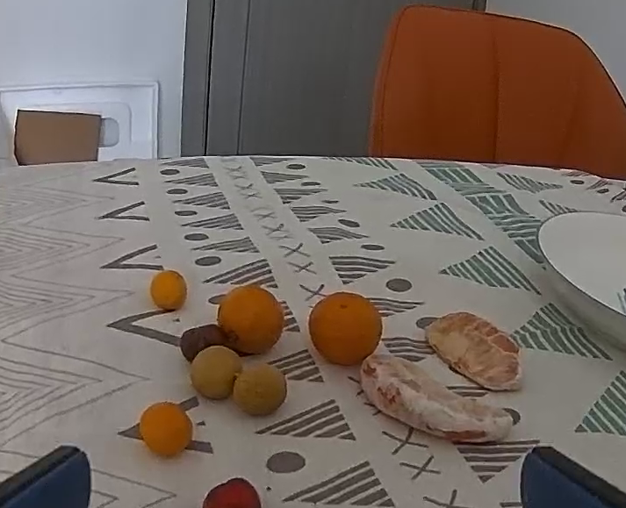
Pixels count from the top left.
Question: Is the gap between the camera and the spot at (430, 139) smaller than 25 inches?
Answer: No

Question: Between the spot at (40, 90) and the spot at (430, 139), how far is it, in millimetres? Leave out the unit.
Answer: 1228

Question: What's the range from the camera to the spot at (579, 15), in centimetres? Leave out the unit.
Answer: 146.9

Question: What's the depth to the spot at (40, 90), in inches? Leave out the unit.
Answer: 66.1

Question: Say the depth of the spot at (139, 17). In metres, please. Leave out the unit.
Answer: 1.678

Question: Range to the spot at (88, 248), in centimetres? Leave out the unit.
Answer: 46.6

